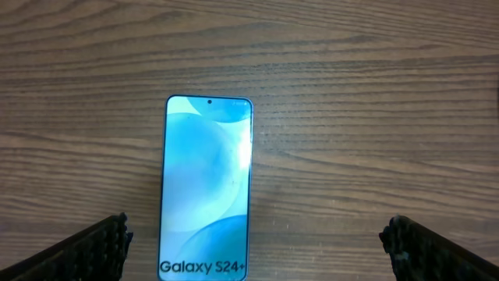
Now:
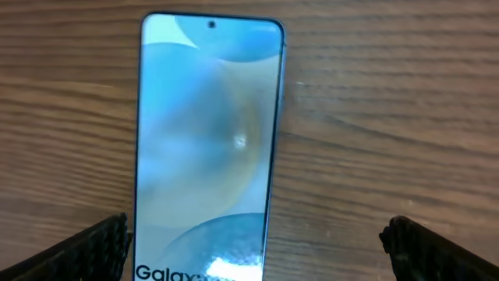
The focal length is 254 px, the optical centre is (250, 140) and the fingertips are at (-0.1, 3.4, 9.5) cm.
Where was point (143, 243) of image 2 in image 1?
[166, 244]
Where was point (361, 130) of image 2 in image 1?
[301, 159]
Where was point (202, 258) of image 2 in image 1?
[207, 250]
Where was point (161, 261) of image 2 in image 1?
[179, 256]
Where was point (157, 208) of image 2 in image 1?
[175, 219]
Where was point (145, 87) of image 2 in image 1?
[168, 140]
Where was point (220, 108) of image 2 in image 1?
[216, 151]
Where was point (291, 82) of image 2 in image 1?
[257, 133]
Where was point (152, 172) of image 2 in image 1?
[173, 194]
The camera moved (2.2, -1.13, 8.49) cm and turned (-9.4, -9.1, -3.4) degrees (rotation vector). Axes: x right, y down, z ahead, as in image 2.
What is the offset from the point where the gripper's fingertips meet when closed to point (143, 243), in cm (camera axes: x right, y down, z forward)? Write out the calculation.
Match in image 1: (166, 244)
Lens distortion: small
Corrected for the turn = (166, 244) rotated by (9.4, 9.1, 3.4) degrees = (208, 192)
Shift in x = 208 - 143 = 65 px
Pixels from centre = 208 - 250 = -42 px
Depth = (focal length * move right - pixels from centre * move ahead) / shift = (254 * 2.2 - (-42) * 8.49) / 65 = (558.8 - (-356.58)) / 65 = 915.38 / 65 = 14.1 cm
Right of the camera = (x - centre x) * depth / focal length = (143 - 250) * 14.1 / 254 = -5.9 cm
Down from the camera = (y - centre y) * depth / focal length = (243 - 140) * 14.1 / 254 = 5.7 cm
Offset = (right, down, depth) - fingertips = (-5.9, 5.7, 14.1) - (-0.1, 3.4, 9.5) = (-5.8, 2.3, 4.6) cm
Would closing now pinch that exact spot? no
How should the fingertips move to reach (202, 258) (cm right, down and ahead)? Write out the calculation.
Match in image 1: (207, 250)
Lens distortion: small
Corrected for the turn = (207, 250) rotated by (9.4, 9.1, 3.4) degrees = (244, 201)
Shift in y = 201 - 258 = -57 px
Pixels from centre = 201 - 140 = 61 px
Depth = (focal length * move down - pixels from centre * move ahead) / shift = (254 * (-1.13) - 61 * 8.49) / (-57) = (-287.02 - 517.89) / (-57) = -804.91 / (-57) = 14.1 cm
Right of the camera = (x - centre x) * depth / focal length = (202 - 250) * 14.1 / 254 = -2.7 cm
Down from the camera = (y - centre y) * depth / focal length = (258 - 140) * 14.1 / 254 = 6.6 cm
Offset = (right, down, depth) - fingertips = (-2.7, 6.6, 14.1) - (-0.1, 3.4, 9.5) = (-2.6, 3.2, 4.6) cm
Would closing now pinch that exact spot? no
